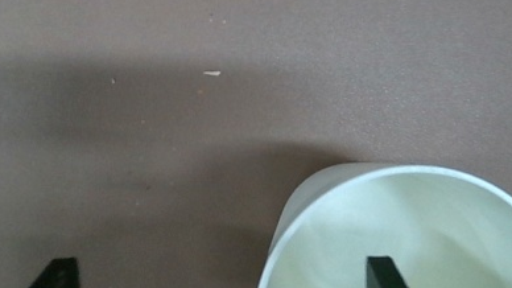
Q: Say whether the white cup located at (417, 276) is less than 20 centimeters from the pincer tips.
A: Yep
